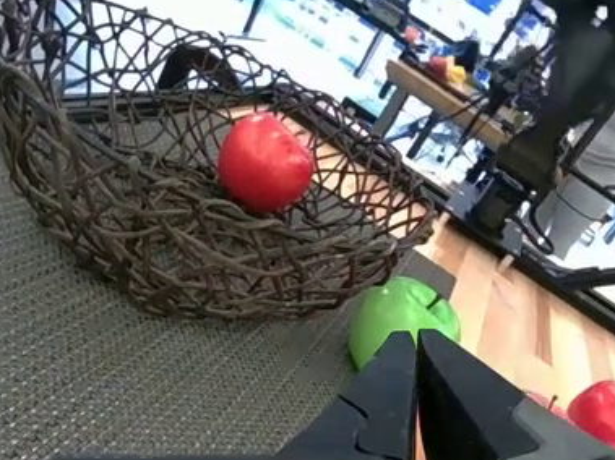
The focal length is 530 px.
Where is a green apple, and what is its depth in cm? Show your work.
Location: (401, 305)
Edge pixels: (349, 330), (447, 303)
Apparent span = √((447 − 349)² + (330 − 303)²) = 102 px
Physical span ≈ 7.5 cm
Depth = focal length × physical span ÷ apparent span = 530 × 7.5 ÷ 102 = 39.0 cm
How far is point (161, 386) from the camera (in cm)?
28.4
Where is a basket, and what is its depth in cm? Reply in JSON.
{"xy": [120, 89], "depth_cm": 48.9}
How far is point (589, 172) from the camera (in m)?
2.041
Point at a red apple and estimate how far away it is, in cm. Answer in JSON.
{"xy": [614, 413], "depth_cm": 40.1}
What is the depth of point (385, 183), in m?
0.486
